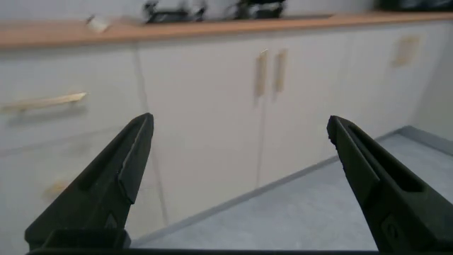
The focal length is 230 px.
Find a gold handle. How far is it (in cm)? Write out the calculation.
Location: (284, 53)
Edges: (279, 92), (283, 50)
Apparent size = sqrt((283 - 279)**2 + (92 - 50)**2) = 42 px
Physical size ~ 15.2 cm
Depth = focal length * physical size / apparent size = 230 * 15.2 / 42 = 83.2 cm
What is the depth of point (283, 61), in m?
0.80
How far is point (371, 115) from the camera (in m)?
1.31
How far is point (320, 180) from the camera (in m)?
1.20
